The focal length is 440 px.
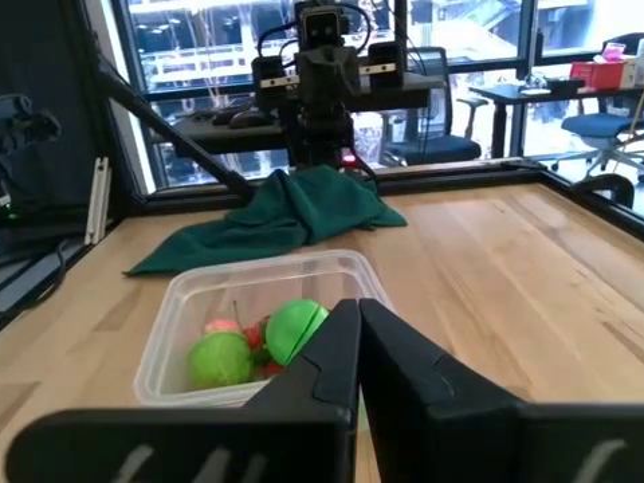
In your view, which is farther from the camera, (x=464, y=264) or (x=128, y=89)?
(x=128, y=89)

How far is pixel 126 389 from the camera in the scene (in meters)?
0.35

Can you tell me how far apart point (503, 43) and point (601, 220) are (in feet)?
10.91

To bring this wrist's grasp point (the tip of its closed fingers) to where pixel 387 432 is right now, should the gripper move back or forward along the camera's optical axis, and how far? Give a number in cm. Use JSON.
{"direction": "back", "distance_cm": 3.3}

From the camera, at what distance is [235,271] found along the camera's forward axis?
0.40 m

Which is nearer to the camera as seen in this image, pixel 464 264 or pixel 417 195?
pixel 464 264

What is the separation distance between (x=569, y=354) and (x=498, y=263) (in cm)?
16.0

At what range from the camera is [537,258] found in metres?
0.50

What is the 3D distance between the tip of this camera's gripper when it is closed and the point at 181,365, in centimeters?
26.5

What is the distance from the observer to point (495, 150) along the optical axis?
2951mm

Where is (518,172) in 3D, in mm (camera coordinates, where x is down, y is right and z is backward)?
(-120, 341, -760)

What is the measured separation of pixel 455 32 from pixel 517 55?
534mm

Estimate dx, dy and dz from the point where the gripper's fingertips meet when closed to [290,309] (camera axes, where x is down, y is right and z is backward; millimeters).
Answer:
(29, -32, -200)

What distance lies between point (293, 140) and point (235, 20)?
282.1 centimetres

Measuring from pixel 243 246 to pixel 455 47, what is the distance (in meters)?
3.35

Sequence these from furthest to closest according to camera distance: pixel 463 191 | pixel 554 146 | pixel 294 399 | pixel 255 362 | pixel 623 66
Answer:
pixel 554 146
pixel 623 66
pixel 463 191
pixel 255 362
pixel 294 399

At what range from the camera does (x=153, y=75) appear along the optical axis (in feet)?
10.65

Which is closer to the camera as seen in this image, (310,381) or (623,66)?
(310,381)

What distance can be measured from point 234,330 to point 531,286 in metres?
0.30

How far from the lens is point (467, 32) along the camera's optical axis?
10.870 ft

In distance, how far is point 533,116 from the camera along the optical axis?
11.021 ft

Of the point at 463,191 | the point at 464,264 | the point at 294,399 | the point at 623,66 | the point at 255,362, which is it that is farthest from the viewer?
the point at 623,66

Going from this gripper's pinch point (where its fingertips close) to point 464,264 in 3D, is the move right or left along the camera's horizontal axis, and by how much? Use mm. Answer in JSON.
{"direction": "right", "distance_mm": 152}

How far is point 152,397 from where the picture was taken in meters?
0.25

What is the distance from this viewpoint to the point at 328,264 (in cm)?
41.1

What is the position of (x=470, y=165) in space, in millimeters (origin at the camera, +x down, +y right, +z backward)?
(-142, 279, -825)

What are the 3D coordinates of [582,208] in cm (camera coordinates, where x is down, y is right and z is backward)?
(-4.7, 37.2, -62.1)
